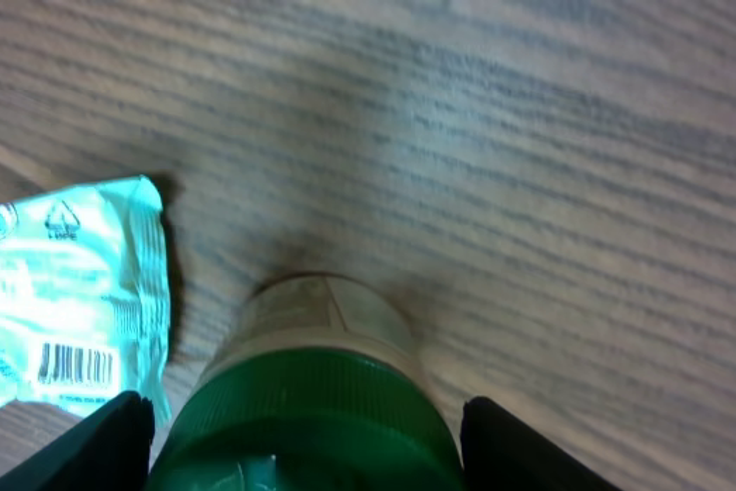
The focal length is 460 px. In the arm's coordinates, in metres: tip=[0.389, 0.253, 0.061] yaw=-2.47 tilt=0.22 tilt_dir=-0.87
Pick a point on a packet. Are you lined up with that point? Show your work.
Packet: pixel (21, 297)
Going straight down, the gripper lands at: (315, 418)
Gap right in the image ≈ -0.090 m
Gap up in the image ≈ 0.011 m
Image right, in the arm's axes = (cos(yaw), sin(yaw)) = (cos(-2.47), sin(-2.47)) = (-0.783, -0.622)
Image up, in the arm's axes = (-sin(yaw), cos(yaw)) = (0.622, -0.783)
Move = gap right × image right + gap up × image up = -0.090 × (-0.783, -0.622) + 0.011 × (0.622, -0.783) = (0.077, 0.047) m
New position = tip + move = (0.389, 0.253) + (0.077, 0.047) = (0.466, 0.300) m
Distance to move = √(0.077² + 0.047²) = 0.090 m
Lined up (within 0.02 m)? 0.090 ≥ 0.02, so no
